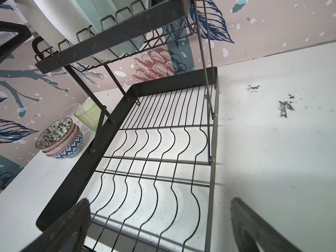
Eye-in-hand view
<question>Estimate how far from the lens the spot at pixel (29, 68) is.
1. 0.272 metres
2. 0.591 metres
3. 0.125 metres
4. 1.283 metres</question>
<answer>2</answer>
<question>Need the closer of the spot at pixel (90, 43) and the stacked bowls at (62, 140) to the camera.
1. the stacked bowls at (62, 140)
2. the spot at pixel (90, 43)</question>
<answer>2</answer>
<question>Along the viewing direction, how far away is the spot at pixel (284, 148)?
1. 0.252 metres
2. 0.155 metres
3. 0.096 metres
4. 0.059 metres</question>
<answer>1</answer>
<question>How far does the spot at pixel (316, 181) lie from the point of view of this shot?
1. 0.821 metres
2. 0.414 metres
3. 0.208 metres
4. 1.631 metres</question>
<answer>3</answer>
<question>Checking: how far is the spot at pixel (115, 136) from my camera right now?
1. 0.400 metres
2. 3.292 metres
3. 0.808 metres
4. 1.631 metres</question>
<answer>1</answer>
<question>Please give distance of the spot at pixel (115, 136) from the stacked bowls at (62, 140).
1. 0.062 metres
2. 0.040 metres
3. 0.096 metres
4. 0.149 metres</question>
<answer>4</answer>
